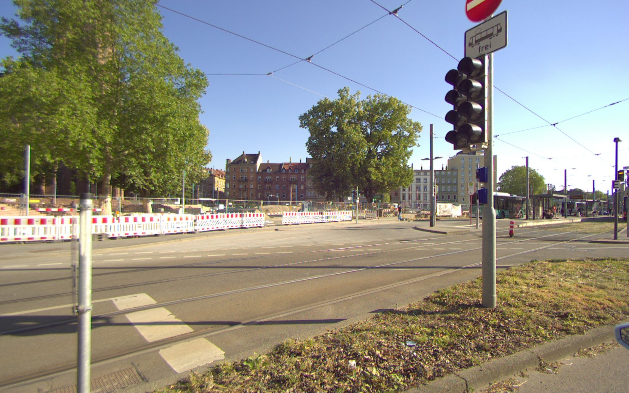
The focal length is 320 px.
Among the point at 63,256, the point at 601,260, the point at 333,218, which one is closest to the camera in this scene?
the point at 601,260

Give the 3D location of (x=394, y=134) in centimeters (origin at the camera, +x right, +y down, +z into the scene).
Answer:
(1390, -1102, 5741)

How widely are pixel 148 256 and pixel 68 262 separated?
1.79 m

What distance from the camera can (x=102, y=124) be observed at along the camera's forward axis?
24089mm

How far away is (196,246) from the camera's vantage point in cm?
1176

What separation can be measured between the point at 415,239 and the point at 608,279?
7.97 m

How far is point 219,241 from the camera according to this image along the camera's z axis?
13.1 metres

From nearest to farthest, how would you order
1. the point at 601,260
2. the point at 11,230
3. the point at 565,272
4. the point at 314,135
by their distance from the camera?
the point at 565,272
the point at 601,260
the point at 11,230
the point at 314,135

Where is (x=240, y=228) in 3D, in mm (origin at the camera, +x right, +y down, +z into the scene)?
(-4920, 1821, 20853)

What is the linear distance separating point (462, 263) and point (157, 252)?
890 centimetres

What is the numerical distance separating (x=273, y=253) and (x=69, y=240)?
32.4 feet

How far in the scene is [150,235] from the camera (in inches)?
615

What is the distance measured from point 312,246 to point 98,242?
27.0ft

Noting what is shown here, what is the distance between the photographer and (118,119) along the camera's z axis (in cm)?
3141

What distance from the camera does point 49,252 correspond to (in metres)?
9.88

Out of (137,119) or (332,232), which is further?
(137,119)

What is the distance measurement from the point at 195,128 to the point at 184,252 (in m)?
27.0

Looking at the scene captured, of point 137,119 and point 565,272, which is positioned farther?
point 137,119

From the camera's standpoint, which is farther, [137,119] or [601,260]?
[137,119]

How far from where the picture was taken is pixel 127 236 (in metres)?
14.7

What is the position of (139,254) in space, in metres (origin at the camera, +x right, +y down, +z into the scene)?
(-5.28, 1.60, 9.60)

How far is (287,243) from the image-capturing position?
486 inches

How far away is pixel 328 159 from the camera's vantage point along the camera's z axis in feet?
171
